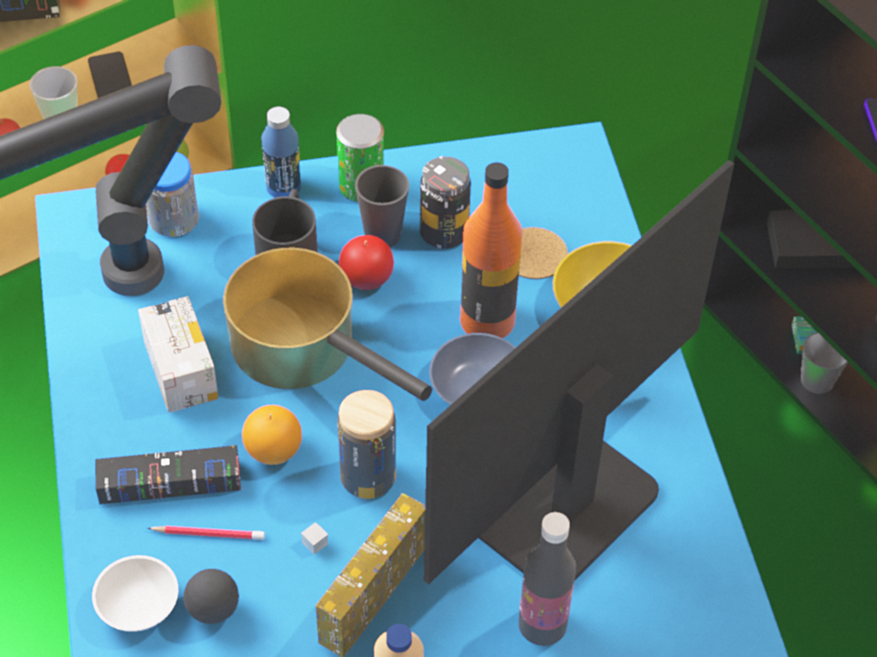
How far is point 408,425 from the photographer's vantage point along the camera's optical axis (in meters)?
2.348

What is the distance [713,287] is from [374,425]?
4.801 feet

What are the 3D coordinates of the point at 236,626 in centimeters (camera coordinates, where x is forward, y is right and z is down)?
(216.2, -24.5, 36.2)

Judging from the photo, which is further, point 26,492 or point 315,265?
point 26,492

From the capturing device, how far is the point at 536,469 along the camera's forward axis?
211.8 cm

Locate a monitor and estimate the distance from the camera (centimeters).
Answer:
(570, 403), 205.1 centimeters

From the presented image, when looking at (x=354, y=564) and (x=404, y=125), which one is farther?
(x=404, y=125)

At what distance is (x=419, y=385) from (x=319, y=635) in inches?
13.20

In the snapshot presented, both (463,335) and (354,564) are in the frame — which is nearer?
(354,564)

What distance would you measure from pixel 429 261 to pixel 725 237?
972 millimetres

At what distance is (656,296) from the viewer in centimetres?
209.6

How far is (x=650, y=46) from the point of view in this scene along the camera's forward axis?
3.964 meters

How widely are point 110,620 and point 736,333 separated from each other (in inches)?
65.44

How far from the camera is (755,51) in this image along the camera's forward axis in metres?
2.974

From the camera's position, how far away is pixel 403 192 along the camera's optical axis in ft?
8.197

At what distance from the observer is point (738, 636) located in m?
2.166

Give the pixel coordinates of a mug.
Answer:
(284,224)

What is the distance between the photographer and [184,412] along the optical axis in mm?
2354

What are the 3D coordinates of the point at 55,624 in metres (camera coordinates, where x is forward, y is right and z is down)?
(3.058, -0.657, 0.508)
